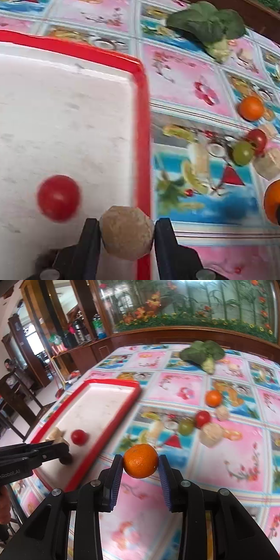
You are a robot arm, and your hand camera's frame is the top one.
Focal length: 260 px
[request] teleop here, will the tomato at (59, 197) fit between the pads at 20 mm open?
[reply] Nope.
[request] Compare the tomato at (59, 197) with the tan round fruit at (127, 231): which one is closer to the camera? Tell me briefly.
[reply] The tan round fruit is closer.
